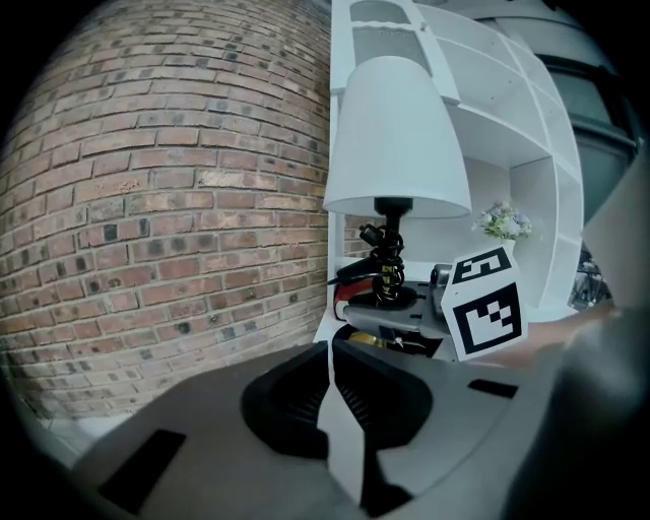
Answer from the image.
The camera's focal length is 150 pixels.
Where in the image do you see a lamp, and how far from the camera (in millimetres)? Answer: (391, 133), 94 millimeters
